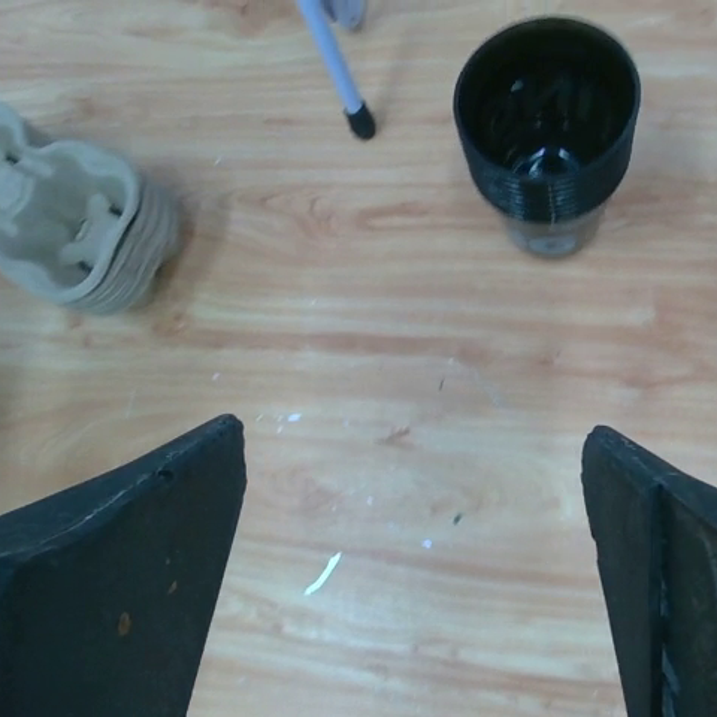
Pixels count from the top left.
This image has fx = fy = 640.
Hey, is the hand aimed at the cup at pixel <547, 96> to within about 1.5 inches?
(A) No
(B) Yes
(A) No
